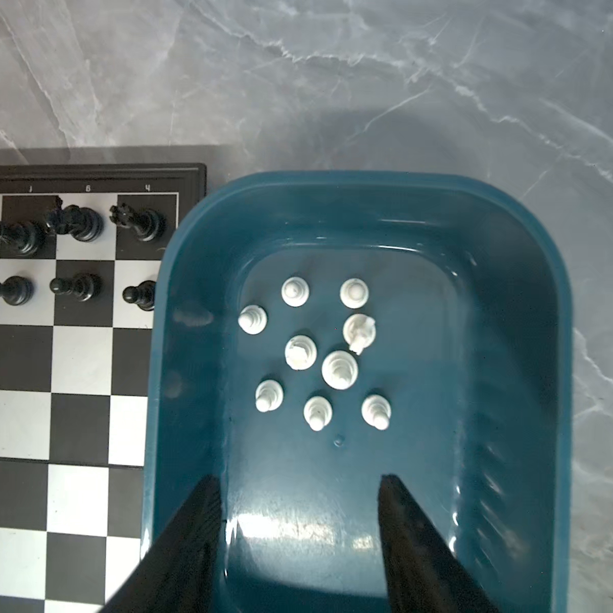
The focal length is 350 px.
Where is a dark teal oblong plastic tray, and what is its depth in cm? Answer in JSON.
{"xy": [454, 256], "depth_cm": 18.7}
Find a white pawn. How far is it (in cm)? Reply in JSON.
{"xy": [295, 290], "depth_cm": 19.8}
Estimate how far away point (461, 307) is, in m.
0.191
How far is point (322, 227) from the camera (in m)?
0.189
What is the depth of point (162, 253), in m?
0.192
